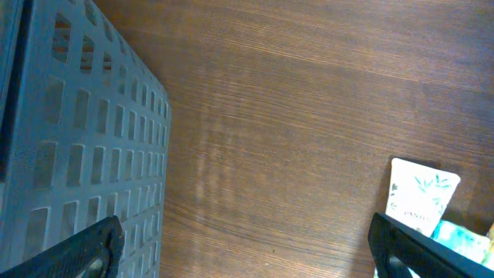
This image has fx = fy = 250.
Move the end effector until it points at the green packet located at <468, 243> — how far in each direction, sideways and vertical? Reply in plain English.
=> Move the gripper 268 mm to the right and 173 mm down.
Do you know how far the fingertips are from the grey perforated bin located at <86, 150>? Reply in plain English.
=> It's 132 mm.
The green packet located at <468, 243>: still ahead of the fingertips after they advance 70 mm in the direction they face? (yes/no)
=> Yes.
